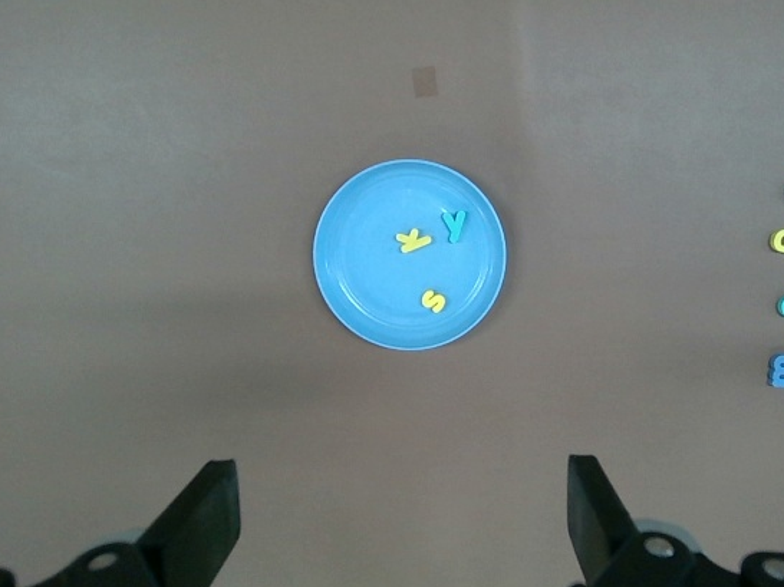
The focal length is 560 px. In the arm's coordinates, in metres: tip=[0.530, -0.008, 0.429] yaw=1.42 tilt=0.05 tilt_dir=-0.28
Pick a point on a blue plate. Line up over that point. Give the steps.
Blue plate: at (362, 287)
Going straight down, the gripper lands at: (434, 260)
Error right in the picture: about -0.077 m
Error up in the picture: about -0.027 m
Picture right, in the arm's axes = (cos(yaw), sin(yaw)) = (cos(1.42), sin(1.42)) = (0.150, 0.989)
Picture up, in the arm's axes = (-sin(yaw), cos(yaw)) = (-0.989, 0.150)
Move = error right * picture right + error up * picture up = -0.077 * (0.150, 0.989) + (-0.027) * (-0.989, 0.150) = (0.015, -0.080) m
Goal = tip + move = (0.530, -0.008) + (0.015, -0.080) = (0.545, -0.088) m
Distance to move = sqrt(0.015^2 + (-0.080)^2) = 0.081 m
Lined up before the move (within 0.02 m)? 0.081 >= 0.02, so no
